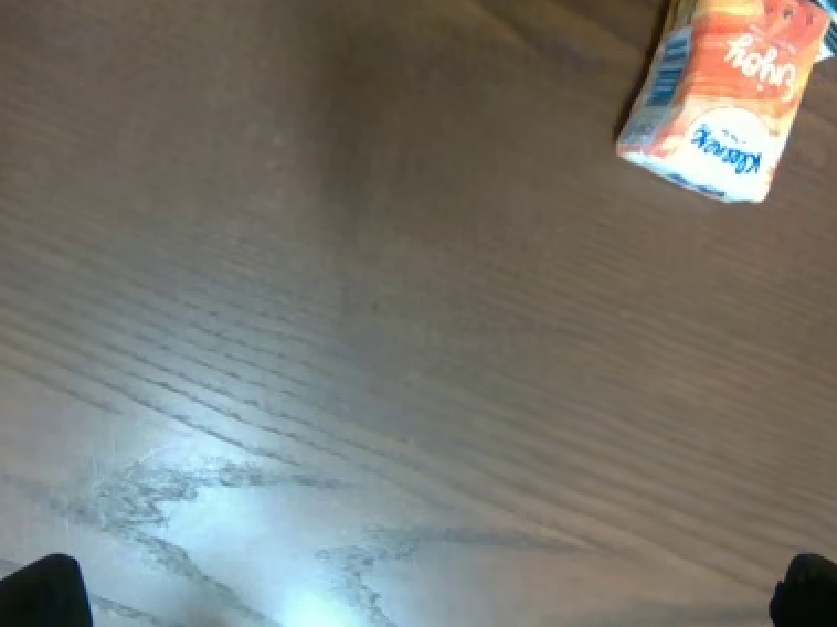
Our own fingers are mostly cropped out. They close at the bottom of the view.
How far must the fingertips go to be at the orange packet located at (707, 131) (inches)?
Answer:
8.5
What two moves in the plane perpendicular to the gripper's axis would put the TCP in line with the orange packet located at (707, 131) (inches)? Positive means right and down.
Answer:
3.9, -1.1
